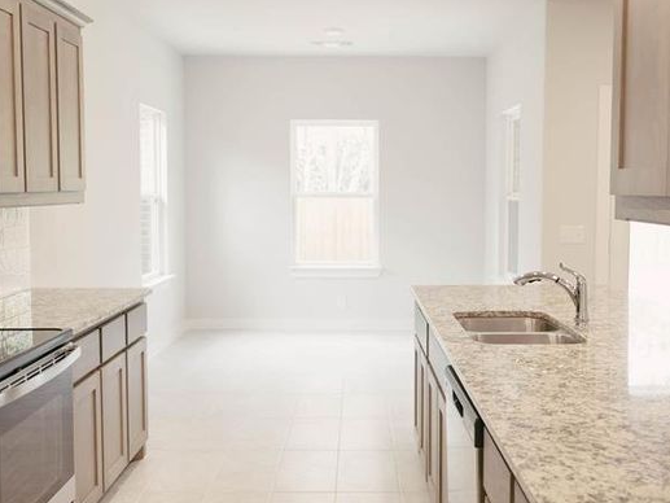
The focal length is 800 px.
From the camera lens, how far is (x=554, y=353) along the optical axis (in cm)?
254

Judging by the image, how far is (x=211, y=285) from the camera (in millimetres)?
8064

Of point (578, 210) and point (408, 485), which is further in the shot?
point (578, 210)

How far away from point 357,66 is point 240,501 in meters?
5.17

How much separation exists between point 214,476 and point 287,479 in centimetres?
37

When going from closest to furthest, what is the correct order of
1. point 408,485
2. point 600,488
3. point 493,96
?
1. point 600,488
2. point 408,485
3. point 493,96

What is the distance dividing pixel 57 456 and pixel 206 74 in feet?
18.5

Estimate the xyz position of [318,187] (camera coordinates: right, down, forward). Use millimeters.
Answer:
(-168, -648, 8074)

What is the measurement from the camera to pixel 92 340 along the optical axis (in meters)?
3.29

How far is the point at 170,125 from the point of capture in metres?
7.38

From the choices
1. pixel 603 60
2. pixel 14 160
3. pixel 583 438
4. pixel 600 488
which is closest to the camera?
pixel 600 488

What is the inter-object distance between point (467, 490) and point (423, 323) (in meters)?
1.54

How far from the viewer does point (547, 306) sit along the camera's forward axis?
140 inches

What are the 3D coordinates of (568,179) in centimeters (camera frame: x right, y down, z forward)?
(164, -51, 558)

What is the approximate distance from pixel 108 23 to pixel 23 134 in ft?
7.83

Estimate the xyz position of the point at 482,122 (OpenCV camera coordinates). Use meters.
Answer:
(1.46, -1.28, 7.87)

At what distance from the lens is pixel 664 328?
9.95ft

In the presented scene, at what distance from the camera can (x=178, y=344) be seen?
7357mm

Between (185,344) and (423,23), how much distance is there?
11.5 ft

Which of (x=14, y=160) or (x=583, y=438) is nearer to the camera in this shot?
(x=583, y=438)

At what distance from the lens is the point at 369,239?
8.13m

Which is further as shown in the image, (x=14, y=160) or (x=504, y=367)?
(x=14, y=160)

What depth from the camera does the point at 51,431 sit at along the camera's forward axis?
2762mm
